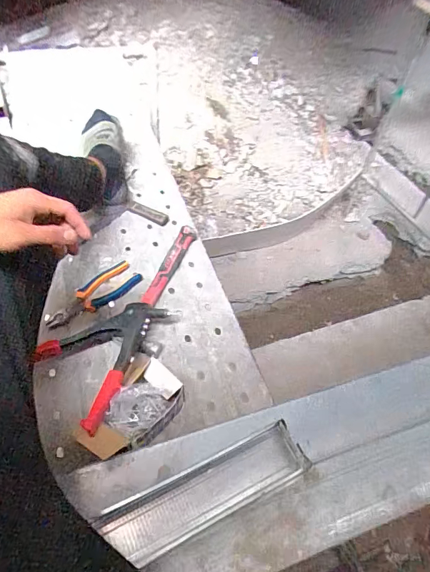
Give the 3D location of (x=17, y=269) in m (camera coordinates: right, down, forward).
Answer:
(-0.222, -0.018, 0.447)

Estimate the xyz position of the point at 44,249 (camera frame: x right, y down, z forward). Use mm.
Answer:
(-190, -41, 444)

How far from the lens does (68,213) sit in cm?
45.6

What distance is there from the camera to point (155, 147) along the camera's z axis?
119.2 centimetres

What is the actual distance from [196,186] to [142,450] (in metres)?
2.505

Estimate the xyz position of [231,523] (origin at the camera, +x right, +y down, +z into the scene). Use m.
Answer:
(0.021, 0.313, 0.523)

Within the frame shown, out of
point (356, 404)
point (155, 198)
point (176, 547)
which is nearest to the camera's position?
point (176, 547)

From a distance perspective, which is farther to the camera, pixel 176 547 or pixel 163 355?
pixel 163 355

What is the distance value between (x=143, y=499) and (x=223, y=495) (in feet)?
0.354

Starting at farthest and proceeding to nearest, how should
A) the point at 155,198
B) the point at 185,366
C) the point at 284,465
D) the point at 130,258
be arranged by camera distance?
the point at 155,198 → the point at 130,258 → the point at 185,366 → the point at 284,465

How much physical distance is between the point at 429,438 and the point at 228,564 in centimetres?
35.2

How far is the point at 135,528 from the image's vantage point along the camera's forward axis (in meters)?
0.510

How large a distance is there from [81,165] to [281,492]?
691mm

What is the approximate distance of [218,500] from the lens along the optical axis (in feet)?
1.763

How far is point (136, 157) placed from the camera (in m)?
1.056

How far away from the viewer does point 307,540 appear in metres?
0.514

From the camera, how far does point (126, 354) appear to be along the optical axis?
0.712 m

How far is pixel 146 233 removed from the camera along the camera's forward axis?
0.933 m

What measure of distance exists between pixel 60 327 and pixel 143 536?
1.281 feet

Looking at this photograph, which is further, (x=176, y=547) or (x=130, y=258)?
(x=130, y=258)

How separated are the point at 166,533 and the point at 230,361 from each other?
302 mm

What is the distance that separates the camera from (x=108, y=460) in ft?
1.836
